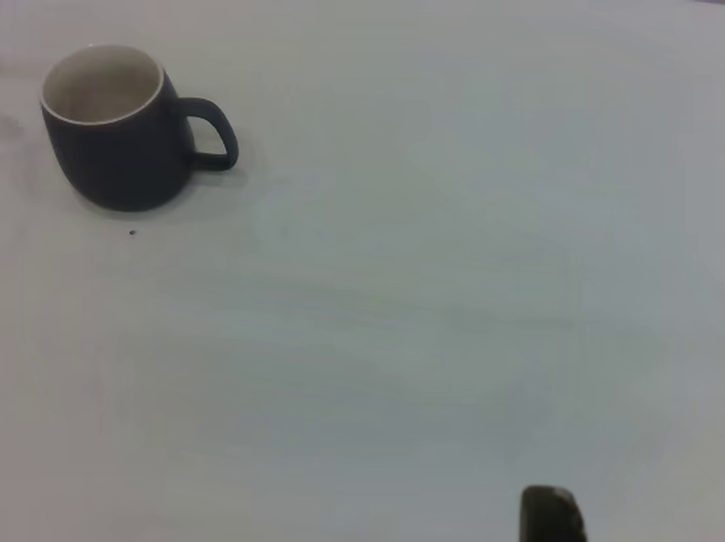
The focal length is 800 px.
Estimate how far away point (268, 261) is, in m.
0.566
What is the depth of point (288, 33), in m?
0.690
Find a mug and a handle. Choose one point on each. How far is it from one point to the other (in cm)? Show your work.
Mug: pixel (116, 118), depth ≈ 55.1 cm
Handle: pixel (201, 108), depth ≈ 54.7 cm
Difference in the image plane ≈ 5.8 cm
Depth difference = 55.1 - 54.7 = 0.4 cm
Distance = √(difference in the image plane² + depth difference²) = √(5.8² + 0.4²) = 5.8 cm
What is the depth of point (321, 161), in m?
0.615
